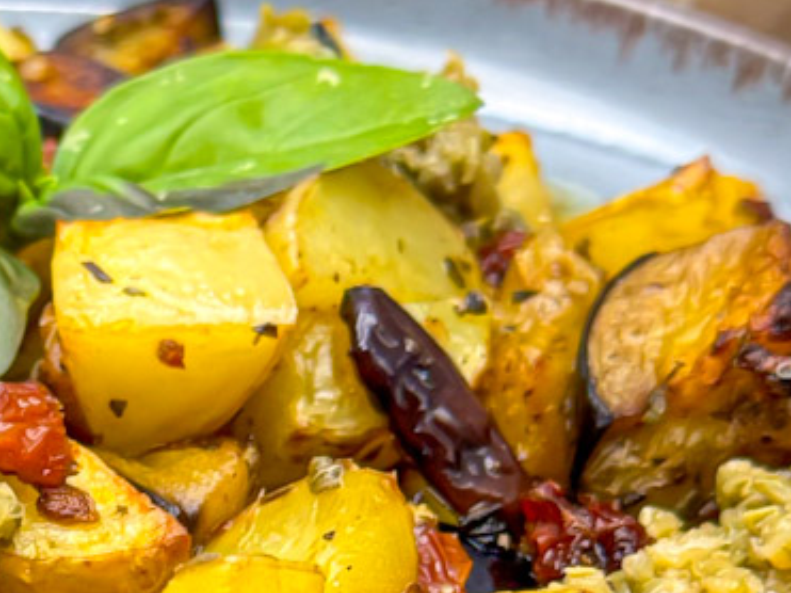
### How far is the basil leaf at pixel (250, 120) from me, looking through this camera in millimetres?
485

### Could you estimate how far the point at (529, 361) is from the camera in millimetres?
490

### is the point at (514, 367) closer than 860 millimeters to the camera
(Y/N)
Y.

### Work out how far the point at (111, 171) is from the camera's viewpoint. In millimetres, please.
489

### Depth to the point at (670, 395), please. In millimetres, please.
473

